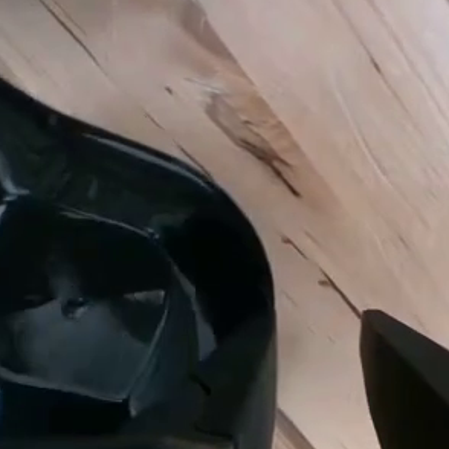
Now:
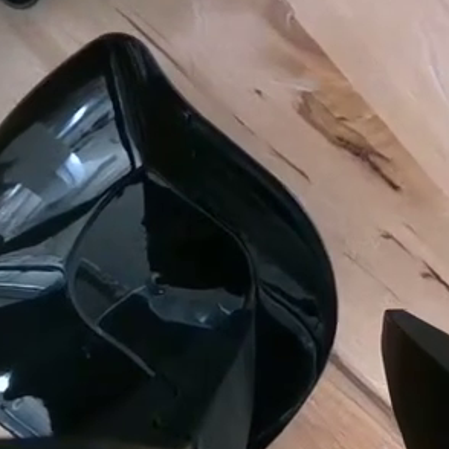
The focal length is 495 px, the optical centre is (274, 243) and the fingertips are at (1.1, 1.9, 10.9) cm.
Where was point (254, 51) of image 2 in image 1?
[166, 50]
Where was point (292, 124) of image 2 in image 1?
[200, 124]
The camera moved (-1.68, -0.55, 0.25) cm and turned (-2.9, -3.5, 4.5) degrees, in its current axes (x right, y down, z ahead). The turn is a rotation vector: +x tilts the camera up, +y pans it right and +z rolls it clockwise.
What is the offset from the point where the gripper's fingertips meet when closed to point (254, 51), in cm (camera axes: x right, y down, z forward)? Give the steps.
In image 1: (166, 50)
Lens distortion: small
Without the rotation = (166, 50) rotated by (2.9, 3.5, -4.5) degrees = (180, 31)
Parallax in x = 180 - 254 = -74 px
Pixels from centre = 180 - 274 = -94 px
Depth = (focal length * move right - pixels from centre * move ahead) / parallax = (495 * (-1.68) - (-94) * 0.25) / (-74) = (-831.6 - (-23.5)) / (-74) = -808.1 / (-74) = 10.9 cm
Right of the camera = (x - centre x) * depth / focal length = (254 - 274) * 10.9 / 495 = -0.4 cm
Down from the camera = (y - centre y) * depth / focal length = (51 - 243) * 10.9 / 495 = -4.2 cm
Offset = (right, down, depth) - fingertips = (-0.4, -4.2, 10.9) - (1.1, 1.9, 10.9) = (-1.5, -6.1, 0.0) cm
Would closing now pinch that exact spot? no
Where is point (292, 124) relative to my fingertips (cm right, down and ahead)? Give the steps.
In image 1: (200, 124)
Lens distortion: small
Without the rotation = (200, 124) rotated by (2.9, 3.5, -4.5) degrees = (220, 103)
Parallax in x = 220 - 292 = -72 px
Pixels from centre = 220 - 274 = -54 px
Depth = (focal length * move right - pixels from centre * move ahead) / parallax = (495 * (-1.68) - (-54) * 0.25) / (-72) = (-831.6 - (-13.5)) / (-72) = -818.1 / (-72) = 11.4 cm
Right of the camera = (x - centre x) * depth / focal length = (292 - 274) * 11.4 / 495 = 0.4 cm
Down from the camera = (y - centre y) * depth / focal length = (124 - 243) * 11.4 / 495 = -2.7 cm
Offset = (right, down, depth) - fingertips = (0.4, -2.7, 11.4) - (1.1, 1.9, 10.9) = (-0.7, -4.6, 0.5) cm
Would closing now pinch that exact spot? no
